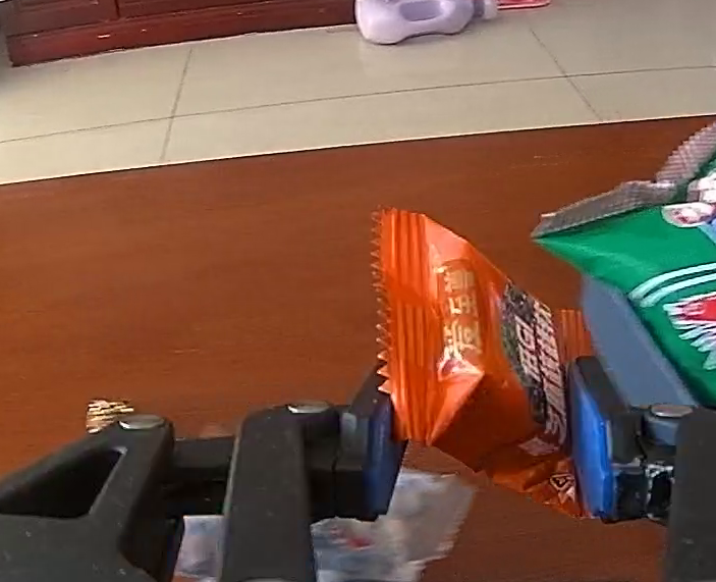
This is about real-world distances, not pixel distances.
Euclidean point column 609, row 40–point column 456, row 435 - 5.7 ft
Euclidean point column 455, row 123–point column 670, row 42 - 2.2 ft
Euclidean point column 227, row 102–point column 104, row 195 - 3.8 ft
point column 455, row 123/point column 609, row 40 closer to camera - point column 455, row 123
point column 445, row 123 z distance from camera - 4.5 ft
